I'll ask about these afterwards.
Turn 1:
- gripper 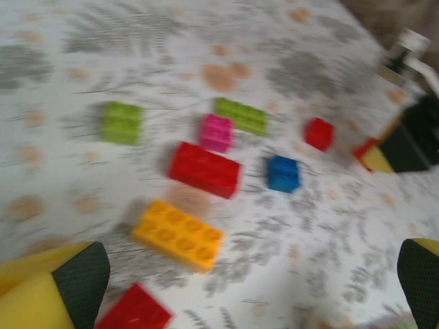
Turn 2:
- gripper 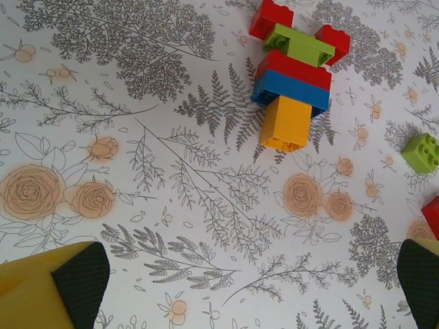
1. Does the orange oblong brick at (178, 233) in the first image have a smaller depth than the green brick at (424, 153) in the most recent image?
yes
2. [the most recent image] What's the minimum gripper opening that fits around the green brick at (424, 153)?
40 millimeters
